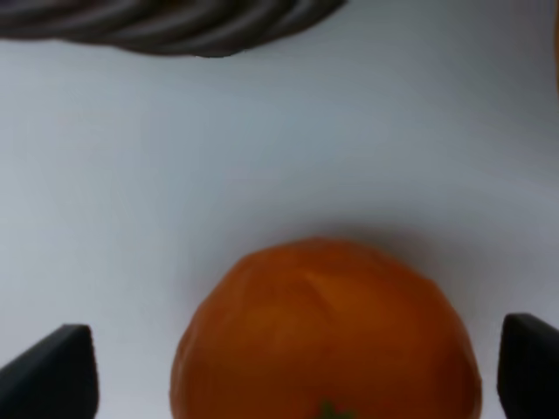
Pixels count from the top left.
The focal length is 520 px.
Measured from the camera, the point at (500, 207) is 168 millimetres away.
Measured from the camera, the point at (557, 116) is 167 millimetres away.
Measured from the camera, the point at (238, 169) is 170 millimetres away.
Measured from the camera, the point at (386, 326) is 112 millimetres away.
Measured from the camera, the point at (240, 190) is 170 millimetres away.
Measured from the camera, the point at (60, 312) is 172 millimetres away.
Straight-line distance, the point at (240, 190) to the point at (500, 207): 82 millimetres.
